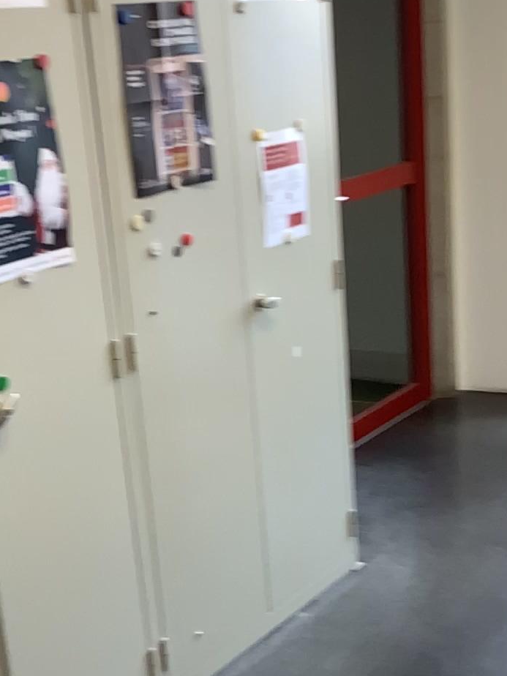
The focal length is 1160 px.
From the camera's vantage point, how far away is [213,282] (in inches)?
120

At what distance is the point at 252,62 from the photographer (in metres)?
3.12

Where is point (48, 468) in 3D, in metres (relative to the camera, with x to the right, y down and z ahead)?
(-0.45, 0.29, 2.54)

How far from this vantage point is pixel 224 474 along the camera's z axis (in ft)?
10.4

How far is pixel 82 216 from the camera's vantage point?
2.60 metres

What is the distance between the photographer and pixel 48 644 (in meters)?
2.58

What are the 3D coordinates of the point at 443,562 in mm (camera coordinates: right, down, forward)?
(599, 706, 3676)

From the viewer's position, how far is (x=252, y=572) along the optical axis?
10.9ft

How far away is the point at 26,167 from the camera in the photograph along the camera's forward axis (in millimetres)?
2428

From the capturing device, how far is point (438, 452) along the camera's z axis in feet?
15.2

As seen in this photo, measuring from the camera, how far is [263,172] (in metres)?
3.19

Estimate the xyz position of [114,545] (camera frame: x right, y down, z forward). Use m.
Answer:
(-0.33, 0.50, 2.77)
